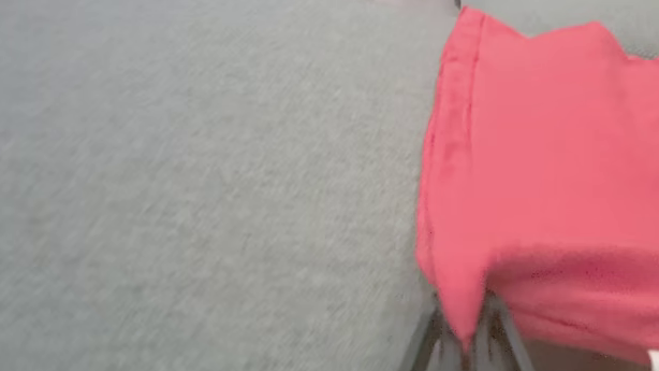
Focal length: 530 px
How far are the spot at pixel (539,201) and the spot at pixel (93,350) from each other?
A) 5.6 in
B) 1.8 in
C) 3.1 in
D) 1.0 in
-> A
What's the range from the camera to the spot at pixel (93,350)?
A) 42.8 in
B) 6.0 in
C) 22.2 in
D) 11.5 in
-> B
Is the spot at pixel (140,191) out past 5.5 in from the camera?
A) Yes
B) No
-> A
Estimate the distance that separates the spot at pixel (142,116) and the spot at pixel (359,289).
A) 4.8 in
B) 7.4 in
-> A
